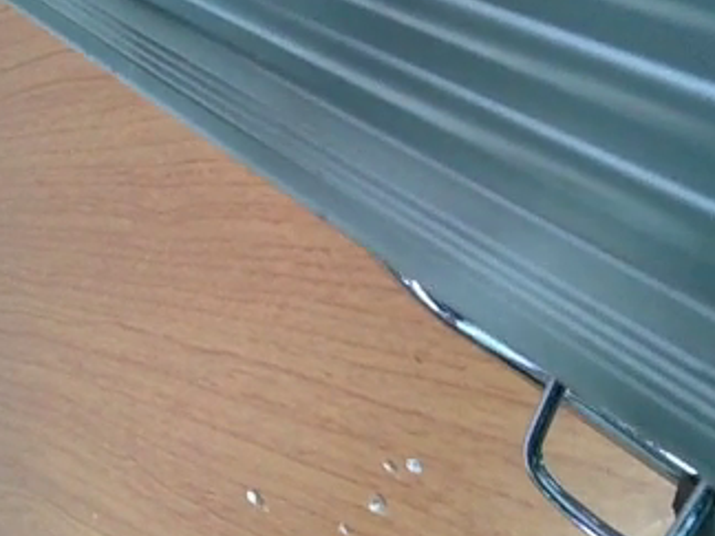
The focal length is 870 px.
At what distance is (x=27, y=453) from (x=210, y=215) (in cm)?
16.4

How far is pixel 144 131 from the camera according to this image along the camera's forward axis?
0.658 ft

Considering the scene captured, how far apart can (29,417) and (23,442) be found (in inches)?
0.63

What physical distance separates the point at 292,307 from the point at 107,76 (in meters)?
0.084

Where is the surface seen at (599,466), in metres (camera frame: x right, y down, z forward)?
(0.034, 0.028, 0.125)

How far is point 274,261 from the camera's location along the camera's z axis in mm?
172

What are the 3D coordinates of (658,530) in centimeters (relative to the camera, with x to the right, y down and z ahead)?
(4.0, 3.5, 12.1)

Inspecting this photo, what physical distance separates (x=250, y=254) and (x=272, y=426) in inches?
1.45

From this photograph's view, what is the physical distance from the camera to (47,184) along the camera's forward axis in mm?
248

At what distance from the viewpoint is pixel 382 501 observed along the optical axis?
16.2cm

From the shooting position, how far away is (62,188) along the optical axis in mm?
240

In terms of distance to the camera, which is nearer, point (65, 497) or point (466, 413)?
point (466, 413)

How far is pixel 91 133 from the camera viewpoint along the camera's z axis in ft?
0.726

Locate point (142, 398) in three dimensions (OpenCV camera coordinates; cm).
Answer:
(-5.7, 3.4, 22.7)

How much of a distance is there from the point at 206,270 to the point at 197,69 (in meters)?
0.120

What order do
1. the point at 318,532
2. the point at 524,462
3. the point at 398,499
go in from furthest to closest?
the point at 318,532 → the point at 398,499 → the point at 524,462

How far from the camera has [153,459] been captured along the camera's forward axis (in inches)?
9.02

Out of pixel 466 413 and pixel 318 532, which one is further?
pixel 318 532

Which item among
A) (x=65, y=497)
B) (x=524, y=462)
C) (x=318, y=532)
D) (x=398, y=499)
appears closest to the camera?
(x=524, y=462)

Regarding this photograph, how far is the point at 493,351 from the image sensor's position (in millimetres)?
134

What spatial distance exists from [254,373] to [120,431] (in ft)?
0.248

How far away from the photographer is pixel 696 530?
3.57 inches

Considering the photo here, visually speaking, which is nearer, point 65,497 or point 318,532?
point 318,532
